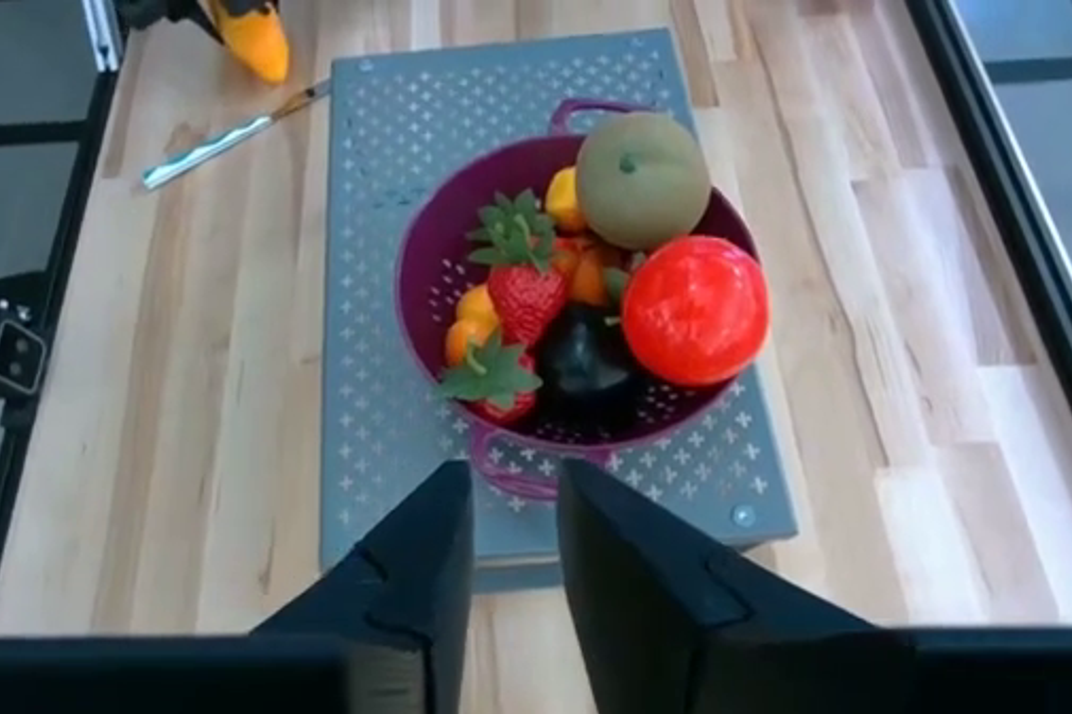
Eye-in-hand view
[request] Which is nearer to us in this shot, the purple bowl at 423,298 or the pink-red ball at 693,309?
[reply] pink-red ball
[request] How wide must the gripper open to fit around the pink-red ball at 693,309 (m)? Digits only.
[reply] 0.052
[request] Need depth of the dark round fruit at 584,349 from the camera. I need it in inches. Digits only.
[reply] 10.9
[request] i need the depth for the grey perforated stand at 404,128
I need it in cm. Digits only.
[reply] 41.3
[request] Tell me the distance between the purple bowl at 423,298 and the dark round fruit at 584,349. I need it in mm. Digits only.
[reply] 78
